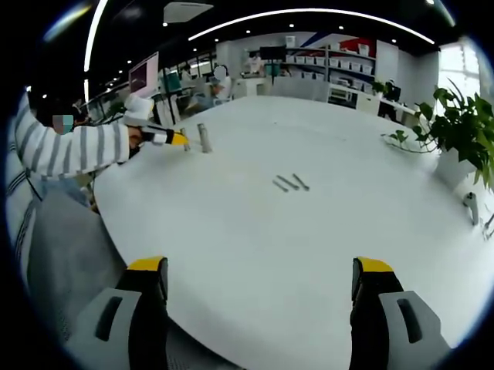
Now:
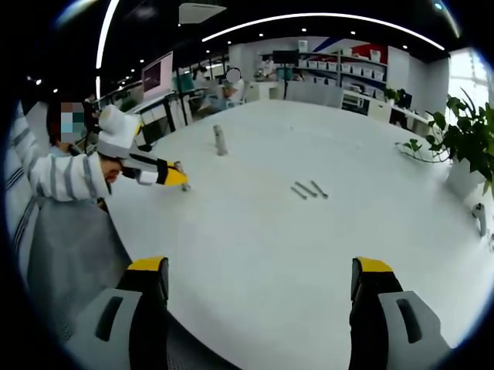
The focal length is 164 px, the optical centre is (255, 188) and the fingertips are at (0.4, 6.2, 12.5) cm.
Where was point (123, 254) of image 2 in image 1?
[116, 257]
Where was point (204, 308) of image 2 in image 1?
[202, 308]
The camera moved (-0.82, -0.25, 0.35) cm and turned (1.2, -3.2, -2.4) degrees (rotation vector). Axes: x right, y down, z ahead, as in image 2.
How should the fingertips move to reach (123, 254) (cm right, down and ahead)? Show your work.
In image 1: (116, 257)
Lens distortion: too large to triangulate
Depth by eye ≈ 19.9 cm
Right of the camera ≈ -23.2 cm
Down from the camera ≈ 11.8 cm
From the fingertips = (right, down, depth) − fingertips = (-23.2, 11.8, 19.9) − (0.4, 6.2, 12.5) = (-23.6, 5.6, 7.4) cm
Would the fingertips close on that exact spot? no
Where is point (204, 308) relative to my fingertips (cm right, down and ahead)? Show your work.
In image 1: (202, 308)
Lens distortion: too large to triangulate
Depth by eye ≈ 14.1 cm
Right of the camera ≈ -5.7 cm
Down from the camera ≈ 13.6 cm
From the fingertips = (right, down, depth) − fingertips = (-5.7, 13.6, 14.1) − (0.4, 6.2, 12.5) = (-6.1, 7.4, 1.6) cm
Would the fingertips close on that exact spot? no
